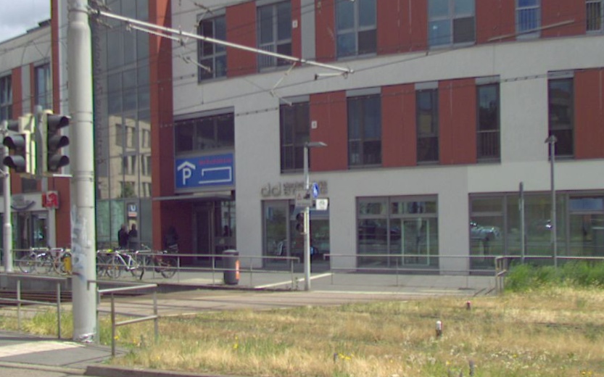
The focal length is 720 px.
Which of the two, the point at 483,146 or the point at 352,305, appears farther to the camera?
the point at 483,146

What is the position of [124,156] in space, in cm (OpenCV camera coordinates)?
(-814, -143, 3256)

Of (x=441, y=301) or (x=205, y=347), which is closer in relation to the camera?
(x=205, y=347)

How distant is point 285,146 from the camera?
1129 inches

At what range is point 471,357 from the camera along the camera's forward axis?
8.78 metres

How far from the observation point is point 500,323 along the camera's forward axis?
40.7 feet

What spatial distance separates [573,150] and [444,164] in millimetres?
4097

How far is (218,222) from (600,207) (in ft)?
53.4

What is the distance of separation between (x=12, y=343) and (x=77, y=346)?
4.11 ft

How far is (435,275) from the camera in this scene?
84.8ft

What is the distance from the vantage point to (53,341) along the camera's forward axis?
416 inches

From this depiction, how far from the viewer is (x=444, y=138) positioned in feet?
85.7

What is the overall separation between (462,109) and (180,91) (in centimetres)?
1223

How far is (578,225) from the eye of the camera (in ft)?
82.6

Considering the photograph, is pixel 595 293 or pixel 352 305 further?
pixel 595 293

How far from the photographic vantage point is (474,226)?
25.9 meters

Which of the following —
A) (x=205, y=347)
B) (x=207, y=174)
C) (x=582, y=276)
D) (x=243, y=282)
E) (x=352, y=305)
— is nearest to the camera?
(x=205, y=347)

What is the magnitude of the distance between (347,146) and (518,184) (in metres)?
6.15

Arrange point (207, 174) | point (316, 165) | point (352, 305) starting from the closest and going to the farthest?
point (352, 305), point (316, 165), point (207, 174)

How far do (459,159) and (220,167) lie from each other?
971cm

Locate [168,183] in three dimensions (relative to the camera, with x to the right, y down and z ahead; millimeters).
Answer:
(-5869, -214, 31235)

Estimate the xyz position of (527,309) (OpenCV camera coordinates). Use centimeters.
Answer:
(417, 223, 1396)

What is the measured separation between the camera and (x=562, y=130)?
83.0ft
